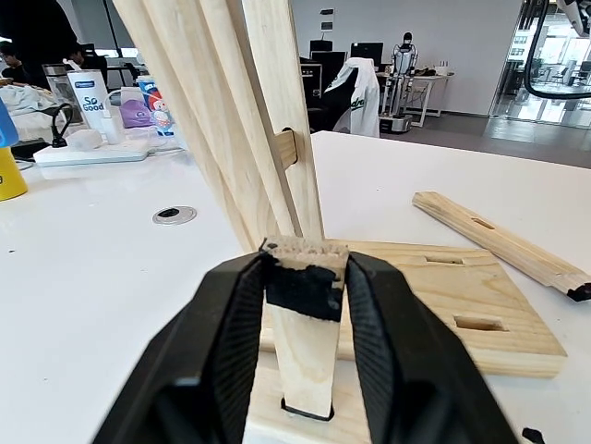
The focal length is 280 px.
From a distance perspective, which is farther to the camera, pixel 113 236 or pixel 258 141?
pixel 113 236

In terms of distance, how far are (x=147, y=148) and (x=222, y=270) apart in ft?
2.20

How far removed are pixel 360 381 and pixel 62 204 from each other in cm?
48.6

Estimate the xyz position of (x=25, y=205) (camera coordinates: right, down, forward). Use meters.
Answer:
(-0.393, -0.052, 0.395)

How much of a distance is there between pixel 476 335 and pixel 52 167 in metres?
0.71

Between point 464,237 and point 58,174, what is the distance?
26.08 inches

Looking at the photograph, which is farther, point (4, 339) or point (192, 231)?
point (192, 231)

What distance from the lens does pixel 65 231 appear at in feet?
1.10

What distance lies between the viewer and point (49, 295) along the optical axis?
9.72 inches

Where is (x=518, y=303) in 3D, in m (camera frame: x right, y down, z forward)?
(0.173, 0.049, 0.224)

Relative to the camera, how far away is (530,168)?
22.68 inches

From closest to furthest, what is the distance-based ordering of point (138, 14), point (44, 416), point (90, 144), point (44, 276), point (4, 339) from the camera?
point (138, 14)
point (44, 416)
point (4, 339)
point (44, 276)
point (90, 144)

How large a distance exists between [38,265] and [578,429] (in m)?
0.46

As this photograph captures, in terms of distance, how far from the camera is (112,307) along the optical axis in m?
0.24

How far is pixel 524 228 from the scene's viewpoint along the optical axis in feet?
1.22

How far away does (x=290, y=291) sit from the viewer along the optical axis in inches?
3.93

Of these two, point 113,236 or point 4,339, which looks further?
point 113,236

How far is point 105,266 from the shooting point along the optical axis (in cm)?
28.1

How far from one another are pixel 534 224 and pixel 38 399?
54.0 centimetres

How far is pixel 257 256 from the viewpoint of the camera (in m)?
0.09

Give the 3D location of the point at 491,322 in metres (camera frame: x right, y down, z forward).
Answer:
(0.141, 0.059, 0.209)

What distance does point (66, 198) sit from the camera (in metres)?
0.41

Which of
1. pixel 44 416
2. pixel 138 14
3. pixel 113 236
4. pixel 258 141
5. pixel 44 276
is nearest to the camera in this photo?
pixel 138 14
